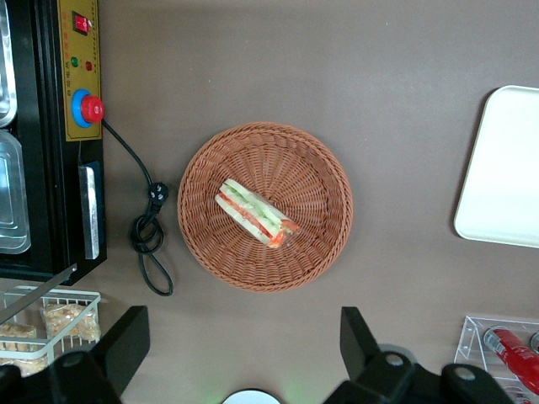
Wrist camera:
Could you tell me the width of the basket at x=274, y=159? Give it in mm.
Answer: 290 mm
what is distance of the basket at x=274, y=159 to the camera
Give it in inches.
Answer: 22.2 in
